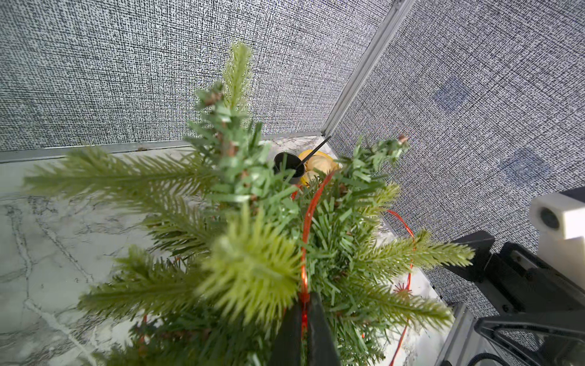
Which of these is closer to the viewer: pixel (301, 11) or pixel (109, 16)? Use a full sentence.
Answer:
When pixel (301, 11) and pixel (109, 16) are compared by distance to the camera, the closer is pixel (109, 16).
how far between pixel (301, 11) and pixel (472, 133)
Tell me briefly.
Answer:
From pixel (301, 11) to pixel (472, 133) it is 0.516 m.
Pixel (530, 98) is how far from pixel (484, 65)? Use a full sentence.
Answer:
The direct distance between pixel (484, 65) and pixel (530, 98) works out to 0.119 m.
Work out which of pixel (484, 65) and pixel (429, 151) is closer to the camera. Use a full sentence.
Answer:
Of pixel (484, 65) and pixel (429, 151), the one in front from the camera's view is pixel (484, 65).
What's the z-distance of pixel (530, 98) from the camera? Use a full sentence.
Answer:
Seen from the camera, pixel (530, 98) lies at a depth of 0.447 m.
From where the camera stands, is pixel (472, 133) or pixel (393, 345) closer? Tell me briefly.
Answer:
Depth-wise, of pixel (472, 133) and pixel (393, 345), the nearer is pixel (393, 345).
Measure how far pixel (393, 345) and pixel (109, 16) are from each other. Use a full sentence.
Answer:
Taking depth into account, pixel (393, 345) and pixel (109, 16) are 0.789 m apart.
